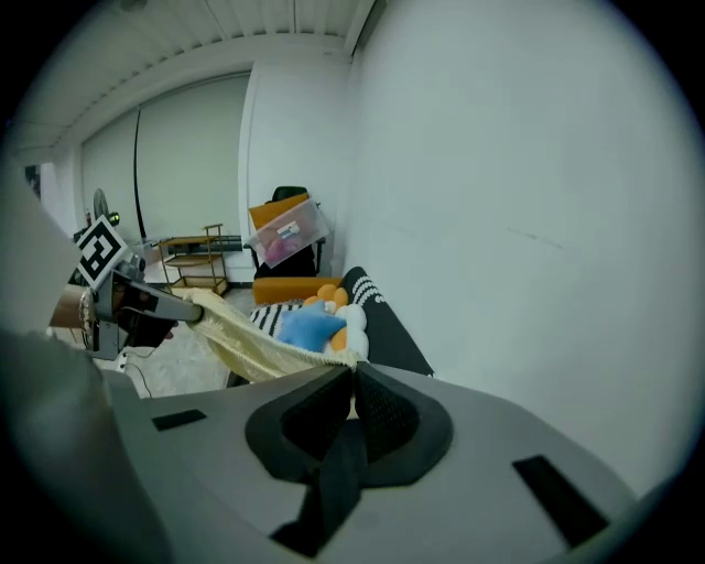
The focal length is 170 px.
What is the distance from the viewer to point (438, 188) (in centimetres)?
36.8

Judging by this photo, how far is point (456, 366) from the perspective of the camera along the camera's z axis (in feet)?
1.012

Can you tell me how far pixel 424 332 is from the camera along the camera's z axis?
429mm

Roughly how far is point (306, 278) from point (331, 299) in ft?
0.718

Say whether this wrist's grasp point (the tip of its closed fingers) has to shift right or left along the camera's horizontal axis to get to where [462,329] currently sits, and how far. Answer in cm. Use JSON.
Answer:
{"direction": "right", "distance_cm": 23.5}

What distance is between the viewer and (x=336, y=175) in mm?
1428

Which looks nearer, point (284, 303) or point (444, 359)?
point (444, 359)

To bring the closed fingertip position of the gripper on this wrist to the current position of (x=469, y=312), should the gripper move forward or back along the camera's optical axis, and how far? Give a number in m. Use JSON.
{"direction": "forward", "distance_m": 0.186}

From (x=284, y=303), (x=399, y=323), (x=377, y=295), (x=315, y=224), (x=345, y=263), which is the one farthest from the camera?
(x=345, y=263)

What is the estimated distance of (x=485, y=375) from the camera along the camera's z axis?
0.779 ft

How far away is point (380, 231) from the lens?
0.747m

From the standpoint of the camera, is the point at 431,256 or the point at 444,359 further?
the point at 431,256

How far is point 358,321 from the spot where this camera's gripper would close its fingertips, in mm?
541

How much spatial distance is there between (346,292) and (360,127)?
126.6 cm

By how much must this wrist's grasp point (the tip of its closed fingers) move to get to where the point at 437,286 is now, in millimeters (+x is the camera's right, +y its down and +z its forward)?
(215, -38, 281)

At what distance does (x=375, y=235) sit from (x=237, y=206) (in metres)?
1.583

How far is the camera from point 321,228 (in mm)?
1257

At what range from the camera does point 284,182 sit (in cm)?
138.5

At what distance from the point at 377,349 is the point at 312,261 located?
121.6 centimetres

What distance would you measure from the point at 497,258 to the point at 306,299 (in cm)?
96.4

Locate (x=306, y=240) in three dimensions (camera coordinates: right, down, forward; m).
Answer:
(-0.360, -0.307, 1.232)

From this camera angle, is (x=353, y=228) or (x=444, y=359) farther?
(x=353, y=228)

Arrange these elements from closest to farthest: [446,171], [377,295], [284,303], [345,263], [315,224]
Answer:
[446,171] → [377,295] → [284,303] → [315,224] → [345,263]

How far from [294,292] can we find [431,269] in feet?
2.657

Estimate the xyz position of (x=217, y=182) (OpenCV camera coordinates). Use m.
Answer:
(-1.429, -1.034, 1.307)

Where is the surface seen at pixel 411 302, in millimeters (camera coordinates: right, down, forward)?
(179, 68, 502)

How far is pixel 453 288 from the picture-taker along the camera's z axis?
13.33 inches
